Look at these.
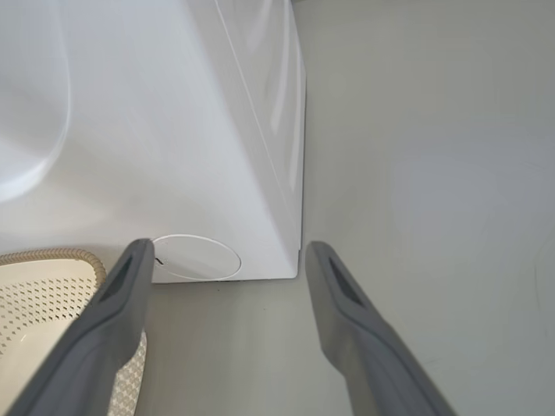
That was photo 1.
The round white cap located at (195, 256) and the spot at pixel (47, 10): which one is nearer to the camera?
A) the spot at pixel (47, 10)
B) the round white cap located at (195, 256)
A
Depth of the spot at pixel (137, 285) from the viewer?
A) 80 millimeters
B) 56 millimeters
A
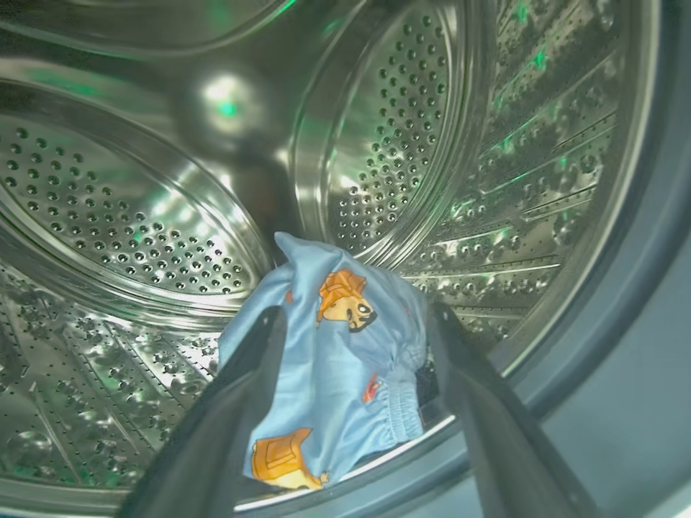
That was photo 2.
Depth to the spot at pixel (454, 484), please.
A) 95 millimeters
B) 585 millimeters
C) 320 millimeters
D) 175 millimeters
D
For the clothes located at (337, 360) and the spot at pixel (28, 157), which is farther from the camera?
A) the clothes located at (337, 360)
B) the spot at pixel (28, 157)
B
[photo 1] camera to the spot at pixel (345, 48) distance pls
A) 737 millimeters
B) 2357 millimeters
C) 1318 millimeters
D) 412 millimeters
A
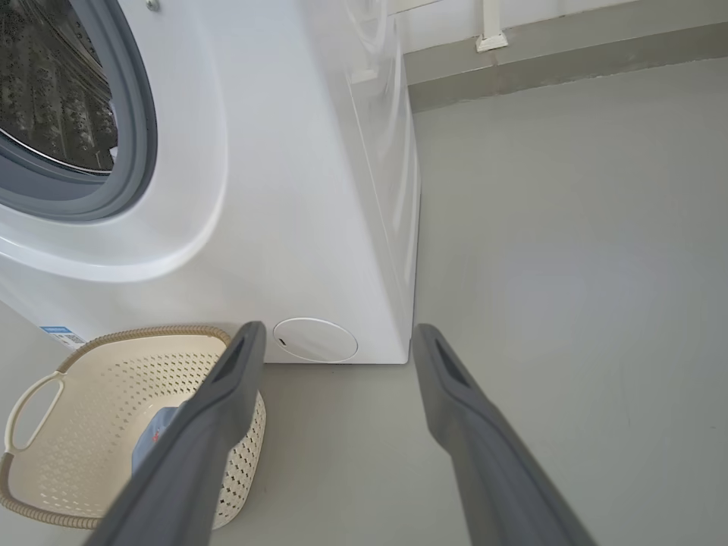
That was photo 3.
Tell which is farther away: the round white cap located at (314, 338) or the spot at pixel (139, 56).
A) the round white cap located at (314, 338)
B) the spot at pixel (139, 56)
A
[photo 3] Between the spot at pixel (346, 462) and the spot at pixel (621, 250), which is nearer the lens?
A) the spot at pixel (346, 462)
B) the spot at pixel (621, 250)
A
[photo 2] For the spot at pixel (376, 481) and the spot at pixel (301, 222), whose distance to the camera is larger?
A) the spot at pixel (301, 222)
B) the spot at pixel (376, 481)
A
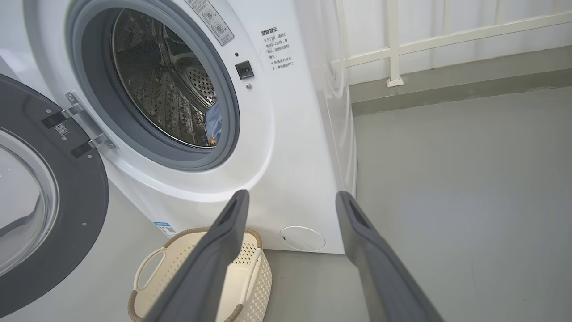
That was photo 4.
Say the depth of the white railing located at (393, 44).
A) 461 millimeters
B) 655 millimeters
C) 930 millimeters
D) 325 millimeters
C
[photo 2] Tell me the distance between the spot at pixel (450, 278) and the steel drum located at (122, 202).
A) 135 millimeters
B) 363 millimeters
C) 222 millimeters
B
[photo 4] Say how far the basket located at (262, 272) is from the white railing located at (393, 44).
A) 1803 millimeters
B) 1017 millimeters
B
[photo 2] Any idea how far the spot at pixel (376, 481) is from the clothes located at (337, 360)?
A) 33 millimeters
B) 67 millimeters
B
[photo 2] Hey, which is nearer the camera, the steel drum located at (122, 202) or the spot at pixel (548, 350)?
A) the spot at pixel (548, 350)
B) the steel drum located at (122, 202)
A
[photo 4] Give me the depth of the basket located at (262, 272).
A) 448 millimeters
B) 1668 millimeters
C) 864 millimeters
A
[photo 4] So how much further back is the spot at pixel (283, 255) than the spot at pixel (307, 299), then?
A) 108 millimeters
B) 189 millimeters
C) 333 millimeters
A
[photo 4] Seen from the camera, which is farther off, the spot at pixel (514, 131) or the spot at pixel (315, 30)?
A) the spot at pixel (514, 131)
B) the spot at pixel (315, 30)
A
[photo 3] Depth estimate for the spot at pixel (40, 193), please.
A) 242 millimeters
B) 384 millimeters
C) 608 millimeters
B
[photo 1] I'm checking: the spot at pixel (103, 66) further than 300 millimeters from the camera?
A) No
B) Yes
A
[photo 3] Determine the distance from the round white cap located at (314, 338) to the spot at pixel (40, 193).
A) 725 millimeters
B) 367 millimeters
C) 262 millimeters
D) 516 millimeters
B
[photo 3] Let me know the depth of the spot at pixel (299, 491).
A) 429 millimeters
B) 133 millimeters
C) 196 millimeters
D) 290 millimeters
A
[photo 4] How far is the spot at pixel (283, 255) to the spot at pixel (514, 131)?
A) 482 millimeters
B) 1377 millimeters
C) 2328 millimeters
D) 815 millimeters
D
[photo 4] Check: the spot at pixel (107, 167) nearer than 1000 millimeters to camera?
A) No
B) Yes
B
